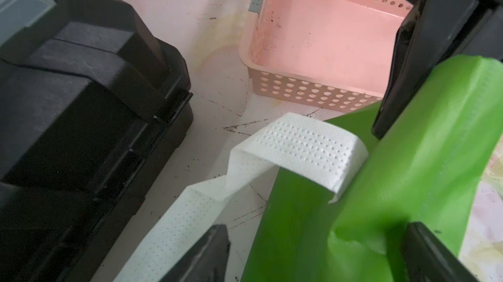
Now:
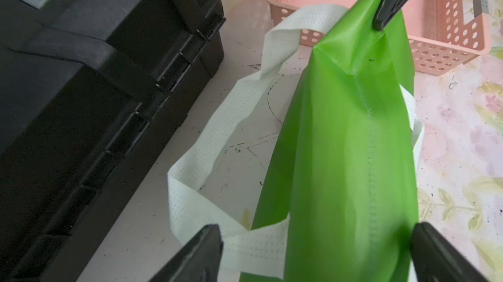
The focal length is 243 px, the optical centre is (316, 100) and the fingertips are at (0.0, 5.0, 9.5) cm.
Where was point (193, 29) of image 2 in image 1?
[148, 116]
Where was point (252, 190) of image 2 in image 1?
out of view
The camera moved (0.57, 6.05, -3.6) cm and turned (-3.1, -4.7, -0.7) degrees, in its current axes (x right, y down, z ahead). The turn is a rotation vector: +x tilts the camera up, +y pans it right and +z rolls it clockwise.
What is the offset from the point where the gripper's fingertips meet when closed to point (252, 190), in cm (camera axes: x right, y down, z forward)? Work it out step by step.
Match in image 1: out of view, so can't triangulate
Depth by eye ≈ 29.3 cm
Right of the camera ≈ -7.7 cm
Down from the camera ≈ 10.1 cm
Offset = (right, down, depth) - fingertips = (-7.7, 10.1, 29.3) - (0.0, 5.0, 9.5) = (-7.7, 5.1, 19.8) cm
If I closed now, would that point be between the fingertips? no
